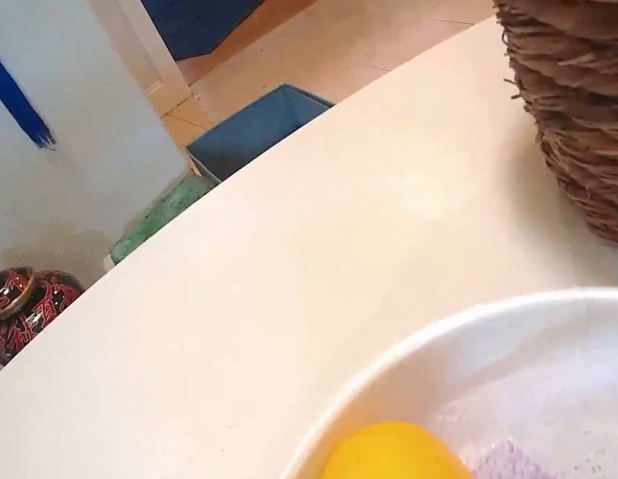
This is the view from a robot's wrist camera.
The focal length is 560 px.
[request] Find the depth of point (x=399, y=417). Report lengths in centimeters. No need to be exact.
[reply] Depth: 14 cm.
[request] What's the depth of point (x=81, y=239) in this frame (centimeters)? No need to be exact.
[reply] Somewhere near 135 cm.
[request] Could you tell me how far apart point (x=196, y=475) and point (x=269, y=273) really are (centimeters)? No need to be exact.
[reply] I'd say 10 cm.
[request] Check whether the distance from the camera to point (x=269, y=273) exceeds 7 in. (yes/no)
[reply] yes
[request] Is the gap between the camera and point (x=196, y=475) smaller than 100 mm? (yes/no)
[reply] no
